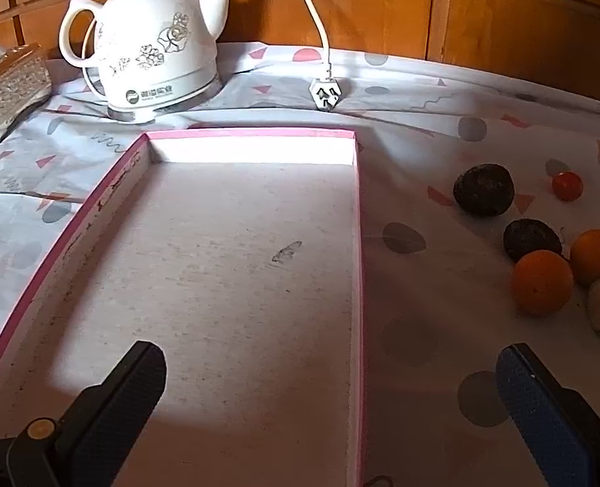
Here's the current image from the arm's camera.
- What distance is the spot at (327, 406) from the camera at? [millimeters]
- 172 mm from the camera.
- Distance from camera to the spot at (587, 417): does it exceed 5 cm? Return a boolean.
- true
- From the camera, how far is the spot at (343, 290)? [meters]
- I'd say 0.22 m.
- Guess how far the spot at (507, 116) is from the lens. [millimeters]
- It's 406 mm away.
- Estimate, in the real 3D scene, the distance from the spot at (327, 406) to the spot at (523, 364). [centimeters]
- I'd say 11 cm.
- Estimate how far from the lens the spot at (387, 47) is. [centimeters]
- Around 48 cm.
